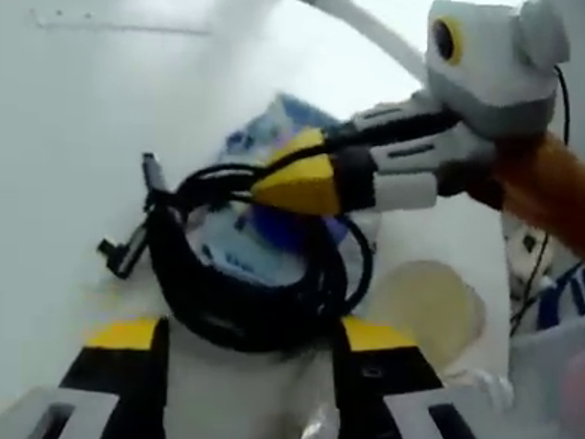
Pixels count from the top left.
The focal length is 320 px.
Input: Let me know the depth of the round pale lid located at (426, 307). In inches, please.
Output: 6.4 inches.
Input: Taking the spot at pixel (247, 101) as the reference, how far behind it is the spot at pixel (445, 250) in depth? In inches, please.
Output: 1.9 inches.
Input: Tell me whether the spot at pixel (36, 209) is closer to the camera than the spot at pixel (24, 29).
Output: Yes.
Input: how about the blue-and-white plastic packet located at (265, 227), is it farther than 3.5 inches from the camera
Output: Yes.
